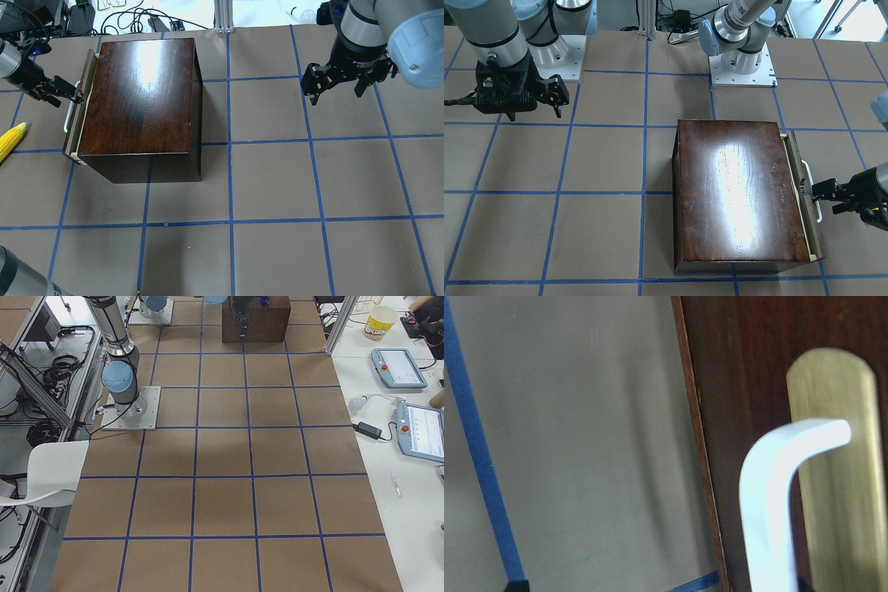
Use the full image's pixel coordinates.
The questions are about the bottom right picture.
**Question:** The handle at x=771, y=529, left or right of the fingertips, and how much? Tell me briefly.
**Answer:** That's 3.6 cm right.

